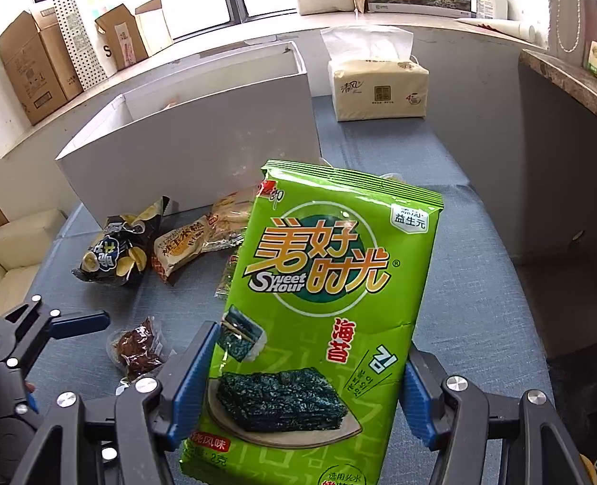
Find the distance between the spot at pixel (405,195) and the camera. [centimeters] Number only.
11.4
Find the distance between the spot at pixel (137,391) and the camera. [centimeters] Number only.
6.8
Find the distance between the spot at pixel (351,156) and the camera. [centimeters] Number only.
32.8
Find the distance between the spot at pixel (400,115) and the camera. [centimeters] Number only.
37.5
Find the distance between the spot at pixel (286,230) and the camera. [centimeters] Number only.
10.8
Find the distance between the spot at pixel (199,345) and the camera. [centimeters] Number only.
9.3
